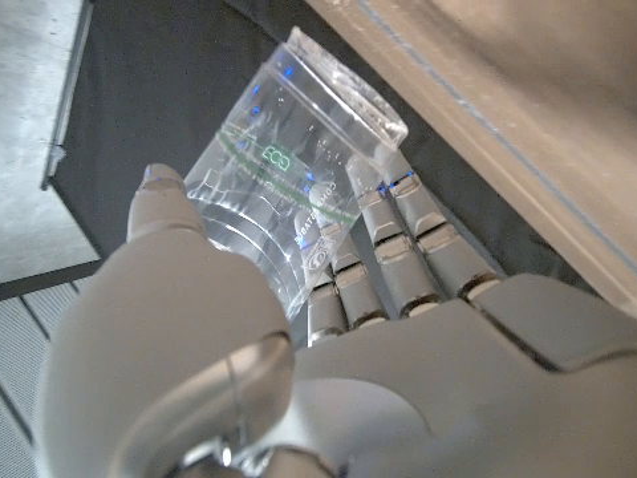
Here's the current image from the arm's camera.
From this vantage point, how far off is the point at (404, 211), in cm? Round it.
12
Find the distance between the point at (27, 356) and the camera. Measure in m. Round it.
1.22
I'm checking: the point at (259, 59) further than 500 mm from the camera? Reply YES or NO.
YES
